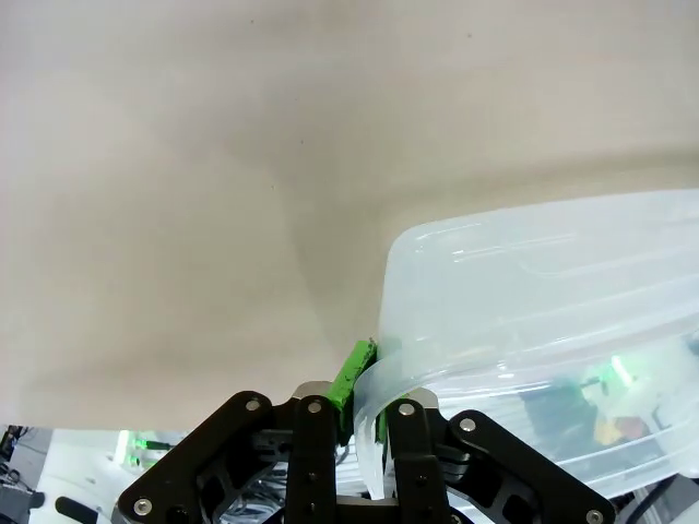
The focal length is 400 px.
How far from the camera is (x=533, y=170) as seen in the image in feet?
0.615

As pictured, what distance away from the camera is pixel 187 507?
0.073 meters

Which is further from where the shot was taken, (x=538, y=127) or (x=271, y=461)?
(x=538, y=127)

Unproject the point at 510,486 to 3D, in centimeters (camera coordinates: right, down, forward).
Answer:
(4.1, 5.6, 8.5)

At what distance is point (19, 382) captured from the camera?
249 mm

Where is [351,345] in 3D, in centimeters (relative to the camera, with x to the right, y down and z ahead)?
(0.1, 4.9, 24.7)

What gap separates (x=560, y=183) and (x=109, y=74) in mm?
231

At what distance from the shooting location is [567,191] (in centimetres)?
19.0

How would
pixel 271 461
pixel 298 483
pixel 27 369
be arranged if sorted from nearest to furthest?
1. pixel 298 483
2. pixel 271 461
3. pixel 27 369

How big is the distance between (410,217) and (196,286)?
122 mm

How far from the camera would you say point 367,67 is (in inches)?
6.04

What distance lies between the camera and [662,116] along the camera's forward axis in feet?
0.558

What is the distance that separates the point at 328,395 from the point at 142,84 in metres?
0.150

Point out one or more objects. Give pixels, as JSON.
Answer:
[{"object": "basket", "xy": [546, 274]}]

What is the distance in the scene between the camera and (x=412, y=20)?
14.2 centimetres

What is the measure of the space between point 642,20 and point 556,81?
0.073 m

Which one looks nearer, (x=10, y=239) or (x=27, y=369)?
(x=10, y=239)

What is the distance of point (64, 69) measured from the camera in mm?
133
